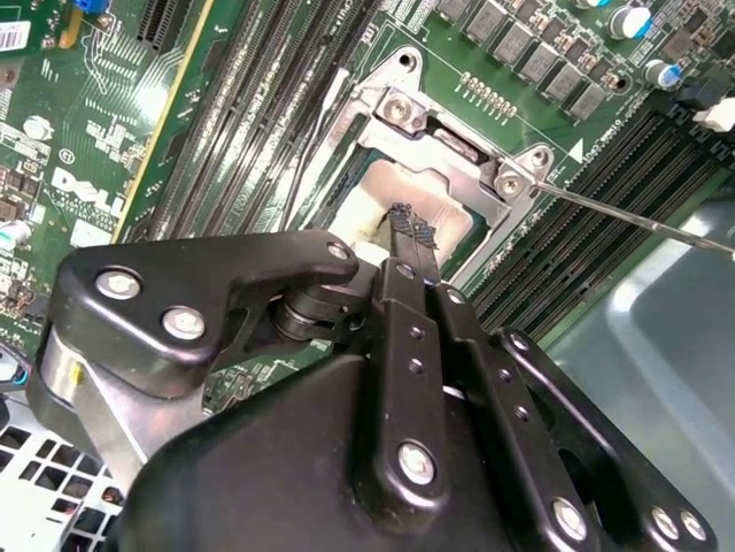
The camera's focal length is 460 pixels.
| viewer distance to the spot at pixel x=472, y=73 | 5.6 inches |
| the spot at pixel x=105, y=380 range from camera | 2.7 inches |
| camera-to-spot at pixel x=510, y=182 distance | 6.1 inches |
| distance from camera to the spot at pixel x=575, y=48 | 5.4 inches |
